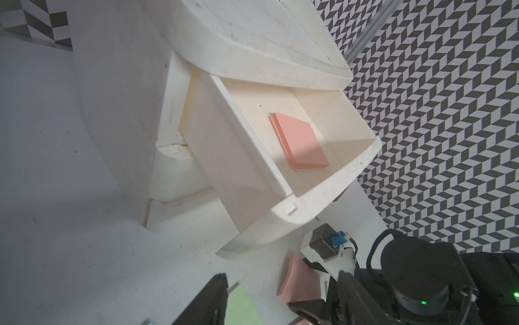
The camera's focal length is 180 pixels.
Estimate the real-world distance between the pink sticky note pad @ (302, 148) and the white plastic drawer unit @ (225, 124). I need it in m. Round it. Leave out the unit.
0.15
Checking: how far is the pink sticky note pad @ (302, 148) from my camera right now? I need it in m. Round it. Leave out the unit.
0.25
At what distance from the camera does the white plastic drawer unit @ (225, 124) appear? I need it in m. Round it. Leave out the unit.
0.11
